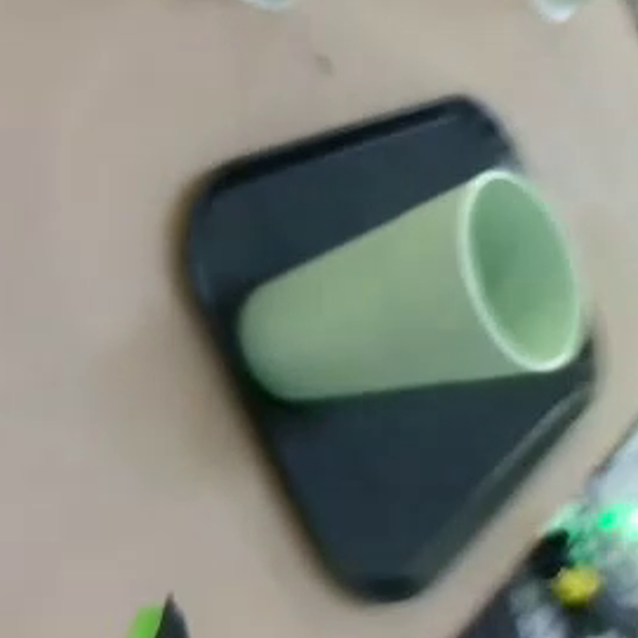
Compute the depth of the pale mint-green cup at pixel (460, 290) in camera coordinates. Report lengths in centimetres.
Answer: 32.3 cm
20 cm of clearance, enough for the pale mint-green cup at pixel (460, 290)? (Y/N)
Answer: Y
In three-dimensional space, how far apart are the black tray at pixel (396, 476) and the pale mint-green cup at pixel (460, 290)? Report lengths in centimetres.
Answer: 20.4 cm
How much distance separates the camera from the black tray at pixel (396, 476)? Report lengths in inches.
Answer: 19.5 in
